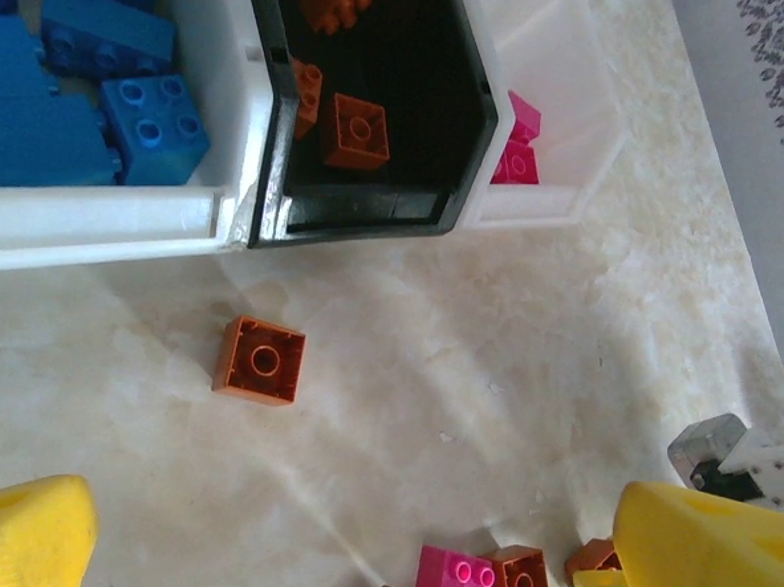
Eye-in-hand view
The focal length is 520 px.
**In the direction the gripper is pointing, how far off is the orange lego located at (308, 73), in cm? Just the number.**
22.2

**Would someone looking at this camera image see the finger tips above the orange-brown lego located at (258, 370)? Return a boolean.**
false

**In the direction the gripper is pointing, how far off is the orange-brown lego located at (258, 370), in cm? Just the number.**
12.0

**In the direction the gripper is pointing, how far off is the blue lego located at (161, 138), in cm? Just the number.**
13.7

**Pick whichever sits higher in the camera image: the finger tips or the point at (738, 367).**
the point at (738, 367)

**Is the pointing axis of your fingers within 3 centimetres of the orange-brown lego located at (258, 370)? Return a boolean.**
false

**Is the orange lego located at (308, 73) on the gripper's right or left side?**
left

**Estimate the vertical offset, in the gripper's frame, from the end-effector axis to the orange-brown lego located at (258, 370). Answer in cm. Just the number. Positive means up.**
-4.6

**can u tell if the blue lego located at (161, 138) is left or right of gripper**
left

